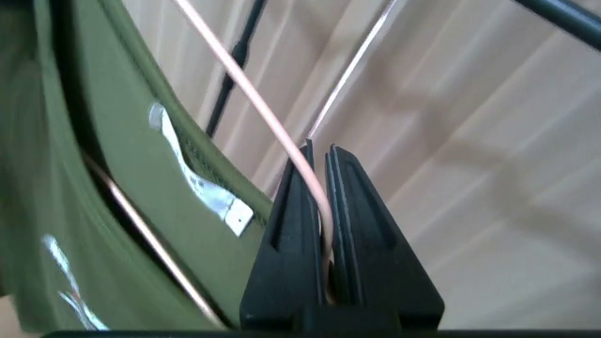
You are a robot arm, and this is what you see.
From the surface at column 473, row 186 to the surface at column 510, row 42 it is 10.2 inches.
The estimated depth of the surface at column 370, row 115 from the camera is 25.2 inches.
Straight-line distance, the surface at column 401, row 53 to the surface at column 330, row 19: 6.2 inches.
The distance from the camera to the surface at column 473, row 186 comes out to 23.2 inches.
